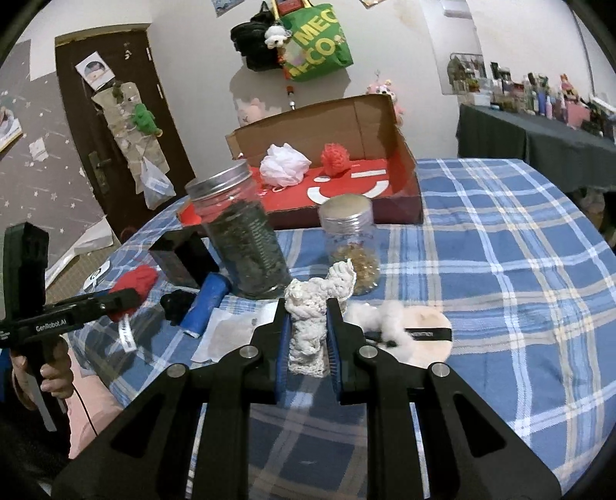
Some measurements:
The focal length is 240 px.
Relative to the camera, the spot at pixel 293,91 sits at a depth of 44.3 in.
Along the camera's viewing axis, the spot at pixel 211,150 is 59.5 in out.
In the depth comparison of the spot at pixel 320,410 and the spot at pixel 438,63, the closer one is the spot at pixel 320,410.
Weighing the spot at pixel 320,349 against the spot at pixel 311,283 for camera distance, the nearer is the spot at pixel 320,349.
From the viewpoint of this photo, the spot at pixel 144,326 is 9.2 in away.
